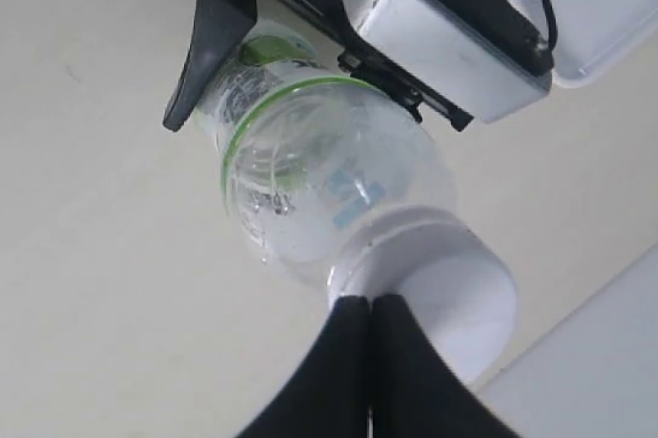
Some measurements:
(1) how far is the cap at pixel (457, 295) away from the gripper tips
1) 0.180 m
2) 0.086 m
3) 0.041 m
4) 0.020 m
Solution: 4)
